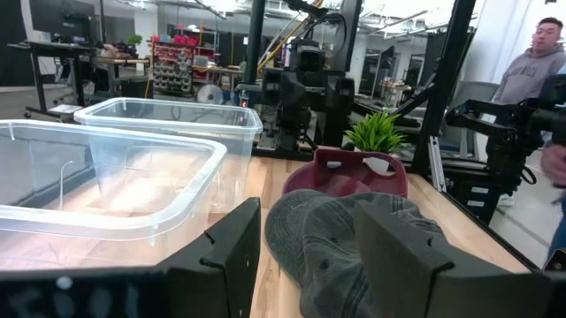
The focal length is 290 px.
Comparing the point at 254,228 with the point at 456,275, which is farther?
the point at 254,228

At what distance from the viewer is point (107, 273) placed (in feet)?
0.117

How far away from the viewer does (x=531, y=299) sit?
0.040 meters

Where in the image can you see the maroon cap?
(348, 172)

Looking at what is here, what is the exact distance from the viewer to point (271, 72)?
548mm

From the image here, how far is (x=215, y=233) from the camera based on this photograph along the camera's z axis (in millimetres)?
76

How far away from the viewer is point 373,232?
89 millimetres

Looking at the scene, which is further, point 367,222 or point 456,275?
point 367,222

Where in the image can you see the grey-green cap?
[344, 247]

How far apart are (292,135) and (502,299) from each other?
26.49 inches

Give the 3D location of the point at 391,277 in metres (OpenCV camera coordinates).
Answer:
(0.029, 0.032, 0.079)

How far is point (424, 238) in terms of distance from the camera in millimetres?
75

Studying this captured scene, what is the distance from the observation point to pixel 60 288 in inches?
1.41

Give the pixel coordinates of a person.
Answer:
(535, 65)

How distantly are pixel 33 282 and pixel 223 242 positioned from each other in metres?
0.039

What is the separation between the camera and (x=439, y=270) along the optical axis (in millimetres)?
60

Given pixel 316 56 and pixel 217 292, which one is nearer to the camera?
pixel 217 292

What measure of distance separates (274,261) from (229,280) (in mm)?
297

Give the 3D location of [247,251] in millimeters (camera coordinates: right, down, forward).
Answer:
(-11, 25, 80)
